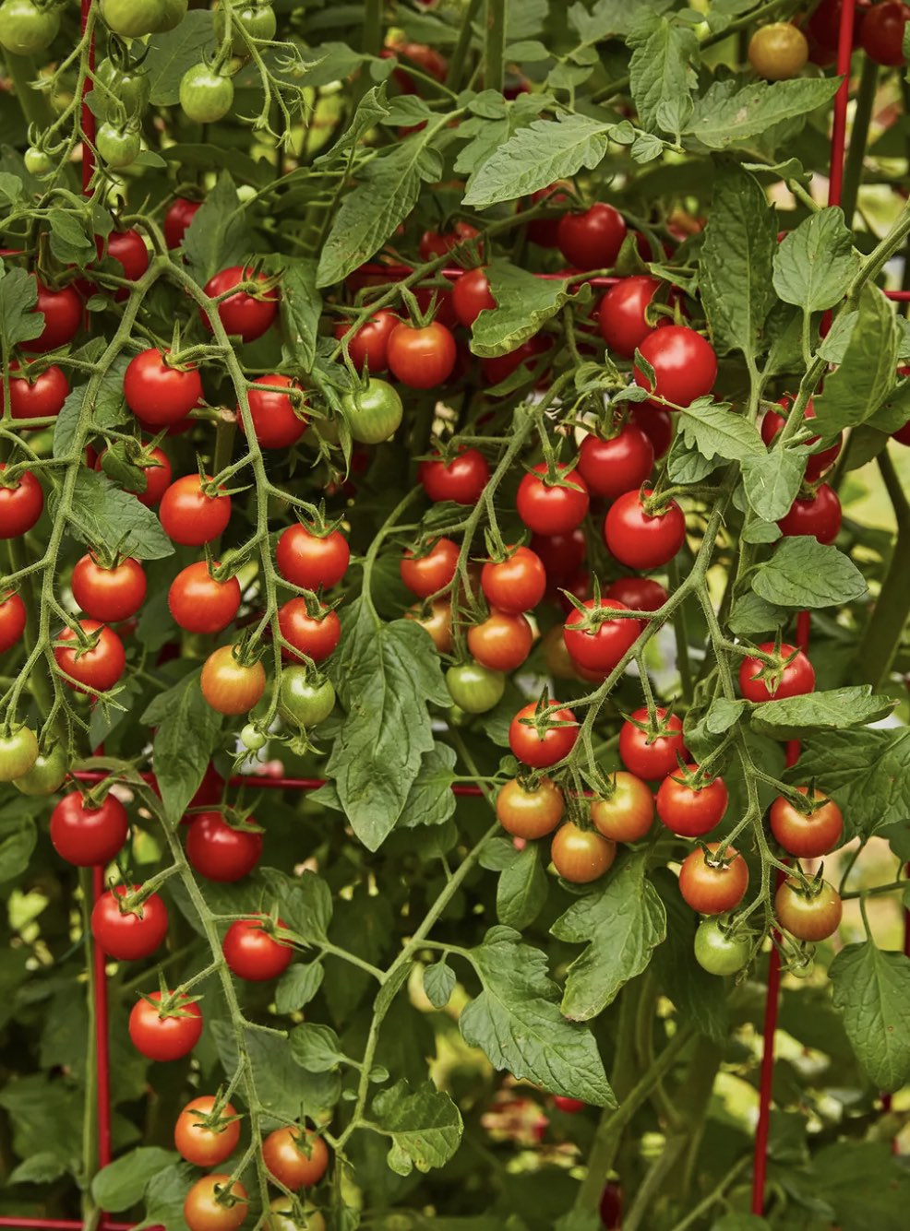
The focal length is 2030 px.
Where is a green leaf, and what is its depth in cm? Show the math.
Pixel: (383, 716)
Endpoints: (371, 849), (390, 623)
Span in the image = sqrt((390 - 371)**2 + (849 - 623)**2) = 227 px
Actual span ~ 8.0 cm
Depth = focal length * actual span / span in the image = 2030 * 8.0 / 227 = 71.5 cm
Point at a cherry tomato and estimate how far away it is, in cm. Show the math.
Pixel: (677, 364)
Endpoints: (652, 331), (702, 396)
Span in the image = sqrt((702 - 652)**2 + (396 - 331)**2) = 82 px
Actual span ~ 2.8 cm
Depth = focal length * actual span / span in the image = 2030 * 2.8 / 82 = 69.3 cm
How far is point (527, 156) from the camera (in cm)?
67.0
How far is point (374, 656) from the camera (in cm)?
71.6
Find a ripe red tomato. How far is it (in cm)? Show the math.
Pixel: (643, 531)
Endpoints: (604, 521), (685, 540)
Span in the image = sqrt((685 - 604)**2 + (540 - 521)**2) = 83 px
Actual span ~ 2.8 cm
Depth = focal length * actual span / span in the image = 2030 * 2.8 / 83 = 68.5 cm
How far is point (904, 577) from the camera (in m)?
0.85
